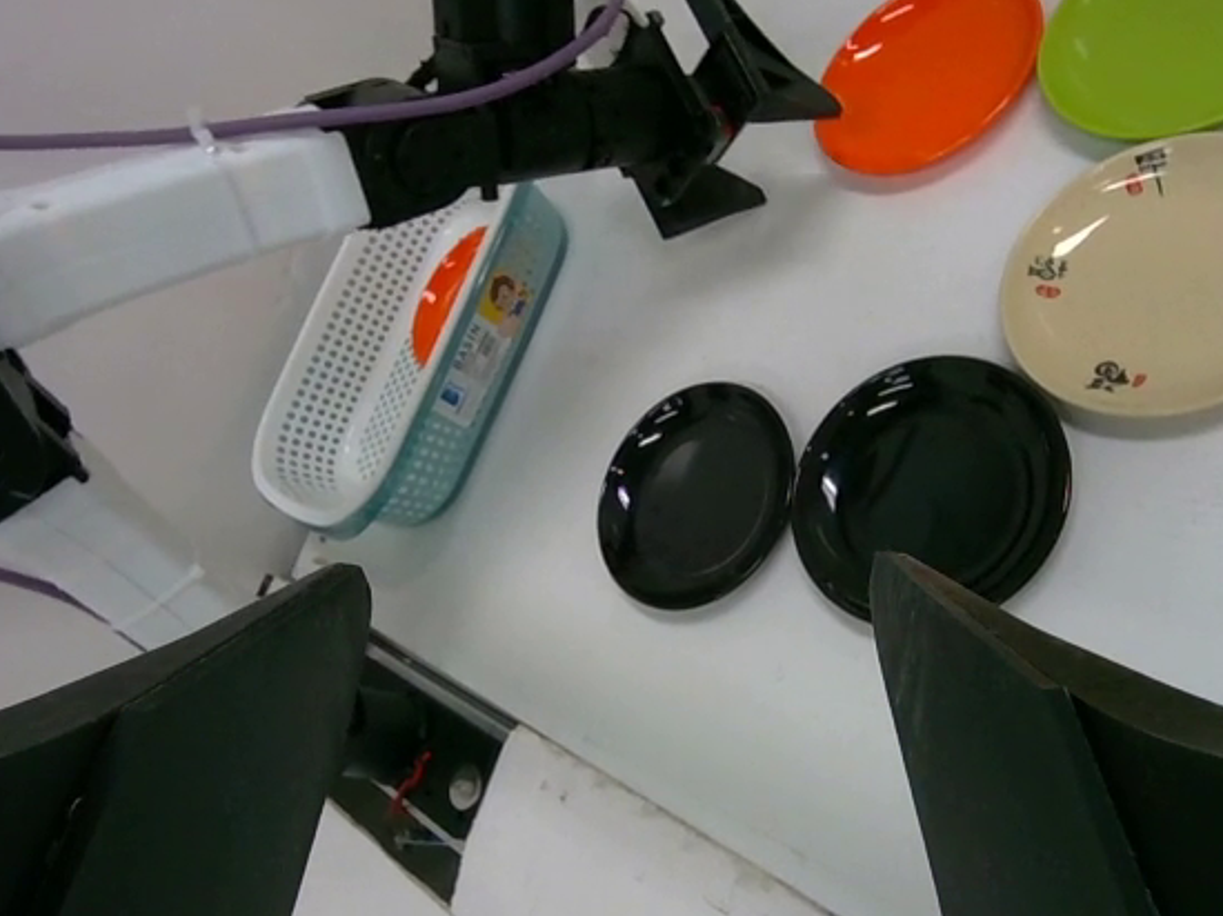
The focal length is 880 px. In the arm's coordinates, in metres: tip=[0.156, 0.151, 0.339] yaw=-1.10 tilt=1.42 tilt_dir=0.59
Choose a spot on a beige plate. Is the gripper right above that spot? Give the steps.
Beige plate: at (1190, 267)
Where the gripper would land: (1103, 796)
Offset right in the picture ≈ 0.097 m
Offset up in the picture ≈ 0.229 m
Picture right, in the arm's axes = (cos(yaw), sin(yaw)) = (cos(-1.10), sin(-1.10)) = (0.454, -0.891)
Picture up, in the arm's axes = (-sin(yaw), cos(yaw)) = (0.891, 0.454)
Move = offset right * picture right + offset up * picture up = 0.097 * (0.454, -0.891) + 0.229 * (0.891, 0.454) = (0.248, 0.018) m
Goal = tip + move = (0.156, 0.151) + (0.248, 0.018) = (0.404, 0.169) m
Length of the move = sqrt(0.248^2 + 0.018^2) = 0.249 m
Lined up (within 0.02 m)? 0.249 >= 0.02, so no
